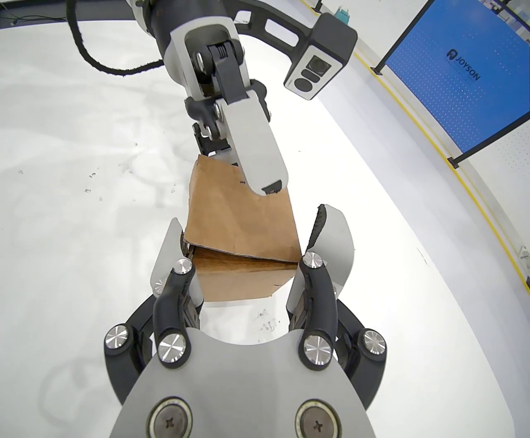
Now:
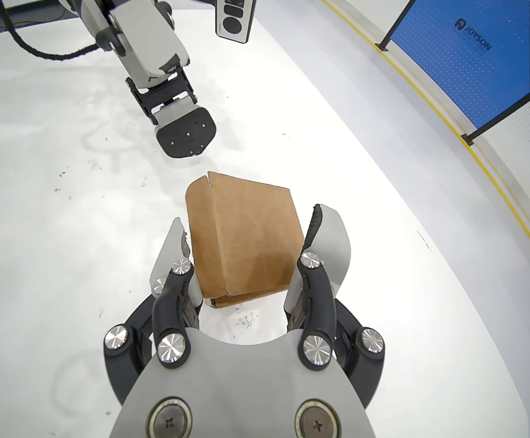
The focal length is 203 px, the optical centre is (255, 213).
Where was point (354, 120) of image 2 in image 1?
[349, 139]
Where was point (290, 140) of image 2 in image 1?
[306, 159]
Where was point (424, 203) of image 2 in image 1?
[412, 220]
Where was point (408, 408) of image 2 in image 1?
[410, 410]
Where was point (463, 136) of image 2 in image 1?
[449, 159]
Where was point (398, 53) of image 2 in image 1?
[391, 77]
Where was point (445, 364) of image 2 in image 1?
[441, 371]
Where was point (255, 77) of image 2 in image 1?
[273, 98]
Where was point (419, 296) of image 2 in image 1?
[418, 308]
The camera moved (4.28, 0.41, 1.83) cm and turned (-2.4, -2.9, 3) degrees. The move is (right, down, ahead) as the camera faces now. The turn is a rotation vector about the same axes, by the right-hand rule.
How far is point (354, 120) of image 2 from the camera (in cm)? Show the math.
Match in image 1: (349, 139)
Lens distortion: small
Without the rotation = (349, 139) rotated by (2.4, 2.9, -3) degrees = (359, 122)
Parallax in x = 359 - 354 = 5 px, too small to triangulate
Depth ~ 142.7 cm
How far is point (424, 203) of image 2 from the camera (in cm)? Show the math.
Match in image 1: (412, 220)
Lens distortion: too large to triangulate
Depth ~ 128.3 cm
